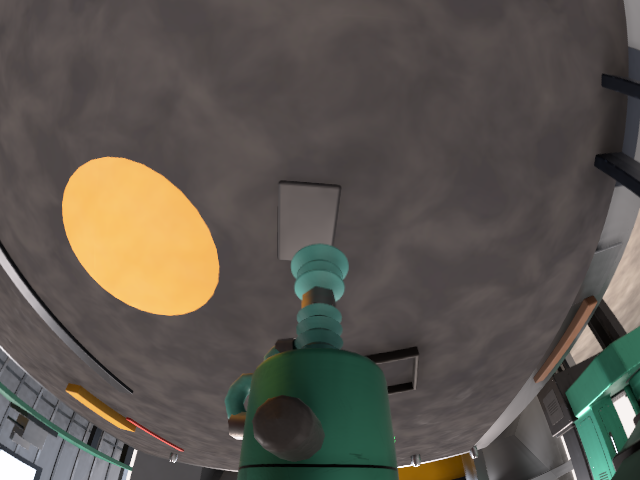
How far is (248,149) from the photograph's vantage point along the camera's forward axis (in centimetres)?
14.4

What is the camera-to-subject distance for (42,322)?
26.0 centimetres

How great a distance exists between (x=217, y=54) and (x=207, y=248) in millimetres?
119

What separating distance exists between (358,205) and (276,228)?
51 millimetres

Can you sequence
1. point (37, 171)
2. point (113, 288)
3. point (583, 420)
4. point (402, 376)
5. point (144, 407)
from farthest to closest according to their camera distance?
point (583, 420) → point (144, 407) → point (402, 376) → point (113, 288) → point (37, 171)

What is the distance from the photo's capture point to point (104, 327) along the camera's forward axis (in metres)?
0.245

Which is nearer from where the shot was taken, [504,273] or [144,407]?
[504,273]

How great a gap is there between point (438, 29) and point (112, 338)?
15.54 inches

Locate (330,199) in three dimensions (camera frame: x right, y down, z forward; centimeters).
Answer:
(0.6, -2.3, 15.9)

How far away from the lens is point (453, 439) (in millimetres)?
477

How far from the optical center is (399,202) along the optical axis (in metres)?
0.162

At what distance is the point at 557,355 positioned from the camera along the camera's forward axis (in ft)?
0.907

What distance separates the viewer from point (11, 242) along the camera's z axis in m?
0.181

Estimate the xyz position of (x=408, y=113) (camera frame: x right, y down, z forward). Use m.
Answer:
(0.045, -0.064, 0.132)

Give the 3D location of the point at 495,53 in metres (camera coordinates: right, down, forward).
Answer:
(0.092, -0.098, 0.109)

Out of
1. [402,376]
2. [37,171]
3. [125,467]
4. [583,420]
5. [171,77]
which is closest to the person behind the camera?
[171,77]

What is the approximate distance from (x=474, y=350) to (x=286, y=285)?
21.1cm

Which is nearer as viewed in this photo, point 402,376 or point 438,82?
point 438,82

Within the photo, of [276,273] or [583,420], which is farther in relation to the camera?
[583,420]

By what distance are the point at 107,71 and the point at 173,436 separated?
69.1 centimetres

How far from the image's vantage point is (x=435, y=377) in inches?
11.20

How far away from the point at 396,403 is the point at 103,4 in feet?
1.539

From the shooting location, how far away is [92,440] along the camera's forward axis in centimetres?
224.6
